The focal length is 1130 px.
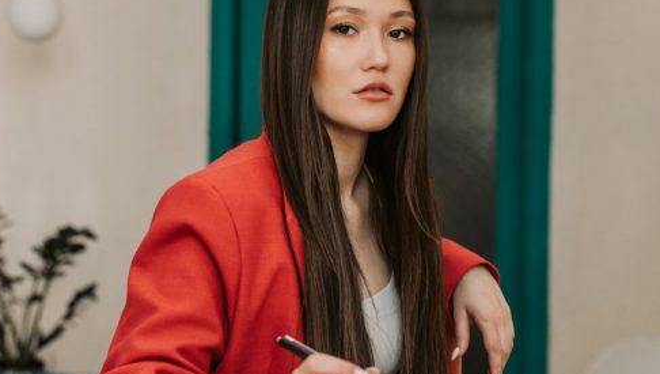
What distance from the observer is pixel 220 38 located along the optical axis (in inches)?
187

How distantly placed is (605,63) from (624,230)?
0.68 m

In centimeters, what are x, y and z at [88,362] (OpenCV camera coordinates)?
(-103, 75, 476)

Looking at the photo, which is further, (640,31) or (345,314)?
(640,31)

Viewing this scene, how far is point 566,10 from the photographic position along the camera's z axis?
15.4 ft

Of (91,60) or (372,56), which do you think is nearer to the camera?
(372,56)

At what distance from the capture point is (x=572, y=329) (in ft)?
15.2

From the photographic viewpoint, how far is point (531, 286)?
462cm

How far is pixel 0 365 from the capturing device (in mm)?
4069

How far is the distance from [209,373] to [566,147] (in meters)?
3.45

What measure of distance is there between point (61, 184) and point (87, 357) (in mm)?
747

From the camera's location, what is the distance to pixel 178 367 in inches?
51.2

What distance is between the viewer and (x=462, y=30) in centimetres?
478

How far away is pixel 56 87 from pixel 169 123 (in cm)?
51

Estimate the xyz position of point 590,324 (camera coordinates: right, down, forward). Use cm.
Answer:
(106, 56, 463)

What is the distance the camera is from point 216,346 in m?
1.38

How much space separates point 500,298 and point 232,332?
381 millimetres

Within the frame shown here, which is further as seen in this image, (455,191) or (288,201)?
(455,191)

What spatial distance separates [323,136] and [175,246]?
29 centimetres

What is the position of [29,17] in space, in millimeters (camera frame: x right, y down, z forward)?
(-1184, -668, 4421)

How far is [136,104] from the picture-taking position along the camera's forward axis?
4785 mm
